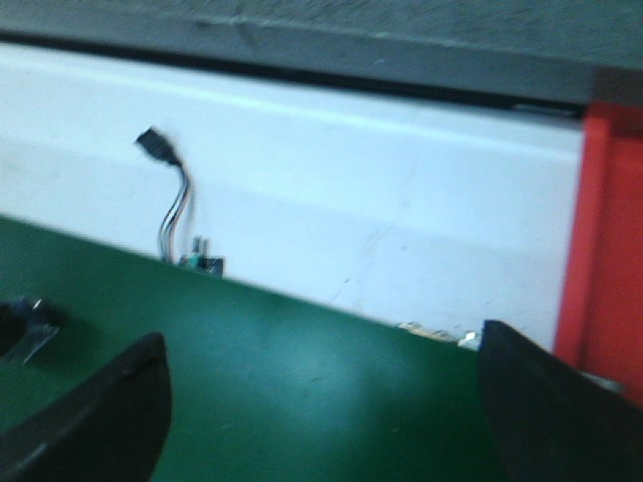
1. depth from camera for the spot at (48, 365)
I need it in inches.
11.9
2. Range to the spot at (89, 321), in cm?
30.1
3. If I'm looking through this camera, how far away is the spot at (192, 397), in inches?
10.9
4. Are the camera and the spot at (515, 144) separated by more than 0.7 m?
no
